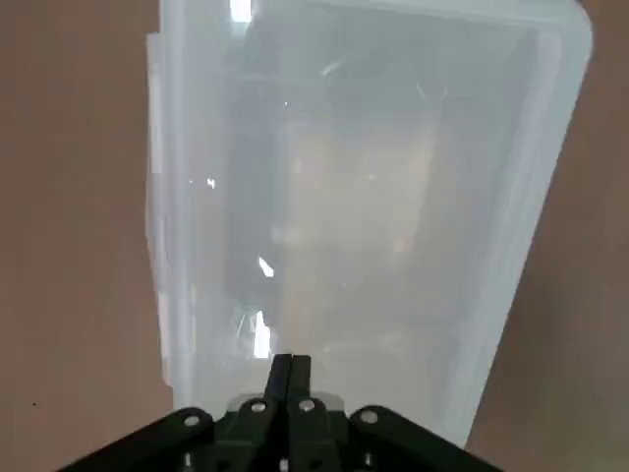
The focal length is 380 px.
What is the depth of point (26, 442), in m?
0.36
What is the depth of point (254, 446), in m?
0.09
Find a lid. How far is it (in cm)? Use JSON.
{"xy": [364, 188], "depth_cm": 25.5}
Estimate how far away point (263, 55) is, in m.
0.23
